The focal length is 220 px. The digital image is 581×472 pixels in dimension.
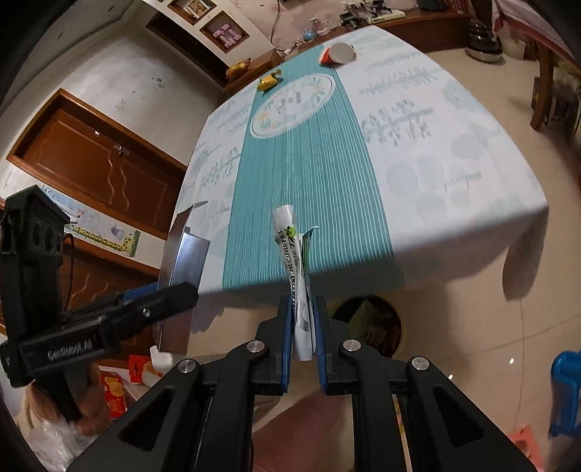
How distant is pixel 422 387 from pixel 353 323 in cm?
66.5

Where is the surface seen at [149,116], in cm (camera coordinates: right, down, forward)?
(-195.0, -171.8, 213.1)

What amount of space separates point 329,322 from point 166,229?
2.723 meters

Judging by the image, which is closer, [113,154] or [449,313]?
[449,313]

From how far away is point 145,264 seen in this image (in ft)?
6.273

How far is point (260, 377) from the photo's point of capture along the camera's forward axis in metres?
0.061

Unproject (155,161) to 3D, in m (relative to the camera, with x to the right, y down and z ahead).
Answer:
(-1.743, -1.050, 2.248)

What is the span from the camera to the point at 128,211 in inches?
76.48

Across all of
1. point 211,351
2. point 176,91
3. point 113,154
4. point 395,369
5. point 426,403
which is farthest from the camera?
point 176,91

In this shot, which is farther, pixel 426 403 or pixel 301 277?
pixel 301 277

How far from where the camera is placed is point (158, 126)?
2274mm

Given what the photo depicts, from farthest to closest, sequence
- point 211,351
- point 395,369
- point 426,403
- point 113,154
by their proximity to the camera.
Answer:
point 113,154, point 211,351, point 395,369, point 426,403

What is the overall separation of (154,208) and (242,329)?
1966mm

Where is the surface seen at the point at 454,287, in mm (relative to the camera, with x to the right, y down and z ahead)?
(566, 148, 640)

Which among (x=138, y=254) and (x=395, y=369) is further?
(x=138, y=254)

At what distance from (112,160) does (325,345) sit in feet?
9.531

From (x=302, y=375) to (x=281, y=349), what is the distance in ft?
3.050

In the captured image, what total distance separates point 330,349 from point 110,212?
250.3 centimetres

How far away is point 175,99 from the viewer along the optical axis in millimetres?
2481

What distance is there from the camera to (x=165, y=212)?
7.705 feet

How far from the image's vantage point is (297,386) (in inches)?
32.77

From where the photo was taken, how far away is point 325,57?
1.282 ft

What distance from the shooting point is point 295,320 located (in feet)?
0.317
